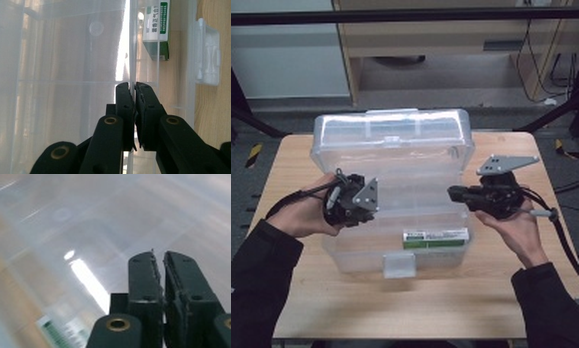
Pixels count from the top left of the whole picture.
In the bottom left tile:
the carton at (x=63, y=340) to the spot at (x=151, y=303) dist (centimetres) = 25.9
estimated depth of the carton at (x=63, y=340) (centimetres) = 32.0
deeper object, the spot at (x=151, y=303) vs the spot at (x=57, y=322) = spot at (x=57, y=322)
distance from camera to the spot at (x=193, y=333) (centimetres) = 7.7
